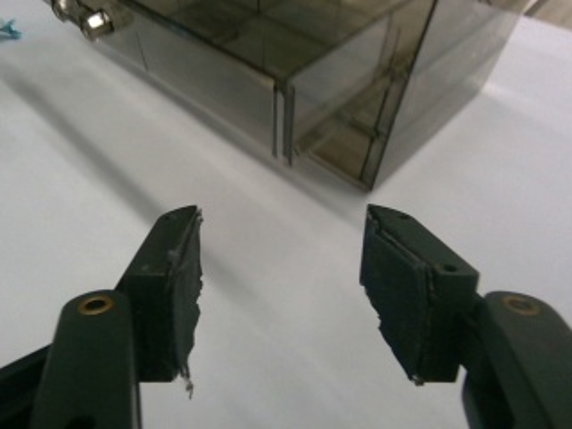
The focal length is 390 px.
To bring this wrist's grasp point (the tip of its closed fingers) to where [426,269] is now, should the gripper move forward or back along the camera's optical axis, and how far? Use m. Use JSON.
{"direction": "back", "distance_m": 0.039}

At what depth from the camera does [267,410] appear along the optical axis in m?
0.145

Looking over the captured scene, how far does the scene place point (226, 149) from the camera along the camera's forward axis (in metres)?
0.229

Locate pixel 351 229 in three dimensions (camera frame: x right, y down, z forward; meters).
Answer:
(0.032, 0.008, 0.198)

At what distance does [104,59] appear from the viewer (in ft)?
0.930

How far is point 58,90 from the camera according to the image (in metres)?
0.259

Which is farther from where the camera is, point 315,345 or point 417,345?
point 315,345

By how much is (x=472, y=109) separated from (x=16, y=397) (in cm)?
27.8

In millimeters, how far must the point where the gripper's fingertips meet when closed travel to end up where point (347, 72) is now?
64

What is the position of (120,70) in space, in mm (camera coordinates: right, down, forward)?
(-122, -106, 276)

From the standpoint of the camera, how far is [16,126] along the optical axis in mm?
234

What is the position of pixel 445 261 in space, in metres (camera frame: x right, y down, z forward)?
(0.029, 0.009, 0.075)

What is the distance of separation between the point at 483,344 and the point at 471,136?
0.206 metres

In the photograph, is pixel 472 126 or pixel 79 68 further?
pixel 79 68

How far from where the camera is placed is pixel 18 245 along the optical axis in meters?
0.181

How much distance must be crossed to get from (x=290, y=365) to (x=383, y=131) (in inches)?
4.30

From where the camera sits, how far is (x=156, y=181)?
0.211 m

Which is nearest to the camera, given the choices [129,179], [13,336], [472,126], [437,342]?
[437,342]

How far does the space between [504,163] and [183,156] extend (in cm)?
18.4

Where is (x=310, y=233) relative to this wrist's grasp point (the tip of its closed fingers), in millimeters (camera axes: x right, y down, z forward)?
(13, 3, 82)

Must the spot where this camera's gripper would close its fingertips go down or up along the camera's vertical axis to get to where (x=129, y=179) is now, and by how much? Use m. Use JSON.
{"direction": "up", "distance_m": 0.026}

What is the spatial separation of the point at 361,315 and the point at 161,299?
121mm

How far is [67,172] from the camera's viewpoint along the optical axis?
0.212m

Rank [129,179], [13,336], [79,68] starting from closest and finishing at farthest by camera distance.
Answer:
[13,336], [129,179], [79,68]

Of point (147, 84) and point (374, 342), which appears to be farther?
point (147, 84)

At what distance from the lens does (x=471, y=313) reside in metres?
0.073
